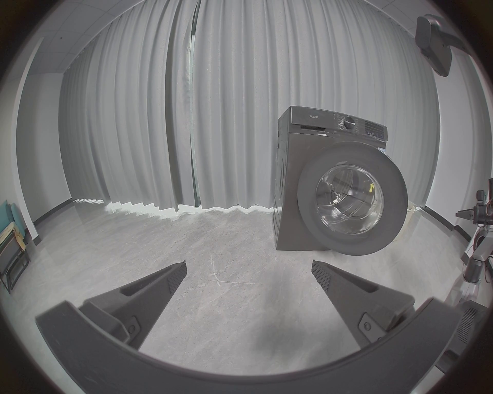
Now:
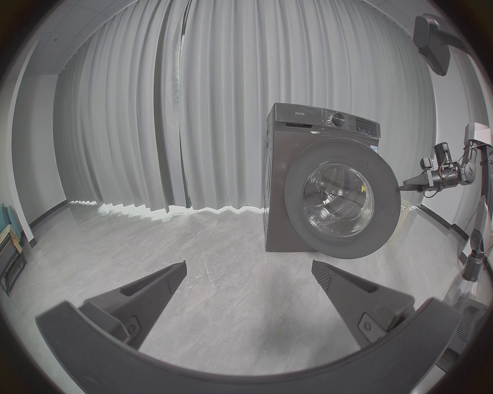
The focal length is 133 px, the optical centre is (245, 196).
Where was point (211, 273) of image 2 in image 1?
[223, 271]
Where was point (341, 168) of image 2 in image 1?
[351, 169]
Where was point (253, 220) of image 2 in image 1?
[262, 219]
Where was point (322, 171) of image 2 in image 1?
[334, 172]
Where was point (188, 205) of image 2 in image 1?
[197, 205]
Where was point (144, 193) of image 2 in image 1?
[153, 192]
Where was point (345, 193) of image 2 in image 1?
[355, 193]
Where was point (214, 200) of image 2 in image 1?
[224, 199]
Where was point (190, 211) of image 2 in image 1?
[199, 210]
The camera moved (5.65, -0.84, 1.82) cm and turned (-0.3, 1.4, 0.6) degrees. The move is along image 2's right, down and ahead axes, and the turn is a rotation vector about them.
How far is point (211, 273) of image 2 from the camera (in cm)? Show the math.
Match in image 1: (223, 271)
Lens distortion: too large to triangulate
Depth by eye ≈ 67.6 cm
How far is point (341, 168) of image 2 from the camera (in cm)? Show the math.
Match in image 1: (351, 169)
Lens distortion: too large to triangulate
Depth by eye ≈ 57.5 cm
